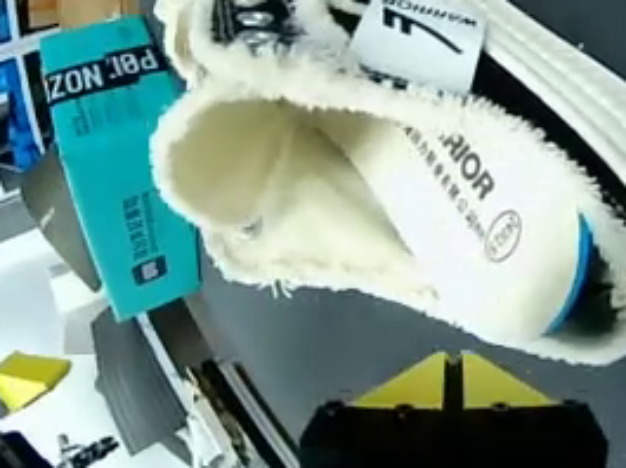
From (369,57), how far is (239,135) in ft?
0.150

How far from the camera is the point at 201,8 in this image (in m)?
0.148

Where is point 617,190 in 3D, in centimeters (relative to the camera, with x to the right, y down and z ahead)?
(7.5, -0.9, 10.6)

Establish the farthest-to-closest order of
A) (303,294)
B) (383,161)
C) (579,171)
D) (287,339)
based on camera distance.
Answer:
(287,339)
(303,294)
(383,161)
(579,171)

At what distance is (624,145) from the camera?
0.364ft

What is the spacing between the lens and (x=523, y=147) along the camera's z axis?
11.2 cm

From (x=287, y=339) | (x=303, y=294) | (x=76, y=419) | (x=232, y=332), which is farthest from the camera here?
(x=76, y=419)

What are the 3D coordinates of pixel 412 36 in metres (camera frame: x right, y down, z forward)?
(0.026, -0.054, 0.127)

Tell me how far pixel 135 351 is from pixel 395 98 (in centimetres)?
266.9

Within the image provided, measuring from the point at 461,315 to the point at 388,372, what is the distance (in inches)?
7.79

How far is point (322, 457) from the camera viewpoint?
74 mm

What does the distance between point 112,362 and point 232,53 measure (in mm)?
2869

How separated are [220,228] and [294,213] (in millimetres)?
26

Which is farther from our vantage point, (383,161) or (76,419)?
(76,419)

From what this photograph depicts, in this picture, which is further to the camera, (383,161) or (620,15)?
(383,161)

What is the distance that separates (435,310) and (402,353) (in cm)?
15.4

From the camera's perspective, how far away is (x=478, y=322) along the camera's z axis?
0.147 metres

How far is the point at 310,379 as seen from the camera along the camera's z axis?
494mm

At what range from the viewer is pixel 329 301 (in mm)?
370

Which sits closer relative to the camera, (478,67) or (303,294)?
(478,67)

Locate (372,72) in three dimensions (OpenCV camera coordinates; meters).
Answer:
(0.014, -0.041, 0.122)

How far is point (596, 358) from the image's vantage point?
0.121m

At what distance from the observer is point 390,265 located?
0.167 meters
